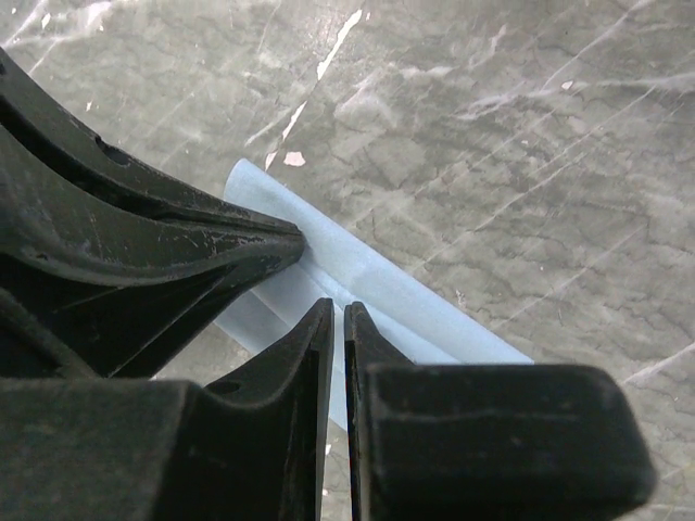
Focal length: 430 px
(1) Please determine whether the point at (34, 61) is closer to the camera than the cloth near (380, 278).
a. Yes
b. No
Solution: b.
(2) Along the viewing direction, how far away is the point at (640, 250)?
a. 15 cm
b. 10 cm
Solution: a.
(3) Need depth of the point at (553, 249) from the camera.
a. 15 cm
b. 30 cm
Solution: a.
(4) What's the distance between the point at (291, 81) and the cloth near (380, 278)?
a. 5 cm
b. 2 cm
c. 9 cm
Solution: c.
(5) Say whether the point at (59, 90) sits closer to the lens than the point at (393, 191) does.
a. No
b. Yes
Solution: a.
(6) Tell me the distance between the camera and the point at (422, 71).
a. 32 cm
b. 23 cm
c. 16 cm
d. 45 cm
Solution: c.
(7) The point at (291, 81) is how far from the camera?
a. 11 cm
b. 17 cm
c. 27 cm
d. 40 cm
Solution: b.
